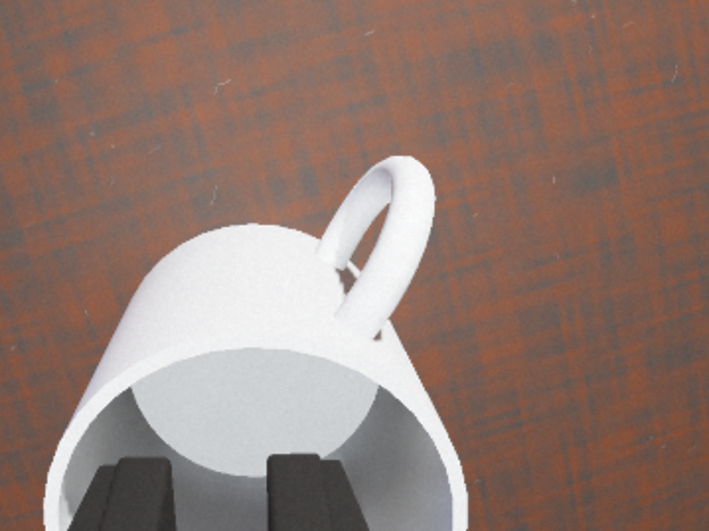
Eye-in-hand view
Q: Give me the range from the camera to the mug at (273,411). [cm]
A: 27.0 centimeters.
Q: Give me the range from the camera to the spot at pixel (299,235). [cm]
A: 25.4 centimeters.
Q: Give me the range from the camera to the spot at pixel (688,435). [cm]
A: 29.6 centimeters.
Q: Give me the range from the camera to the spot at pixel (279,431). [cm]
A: 27.2 centimeters.
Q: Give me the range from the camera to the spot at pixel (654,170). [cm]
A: 27.0 centimeters.
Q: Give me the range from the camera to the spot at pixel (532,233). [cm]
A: 27.0 centimeters.
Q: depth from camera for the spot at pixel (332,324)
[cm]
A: 17.0 centimeters.
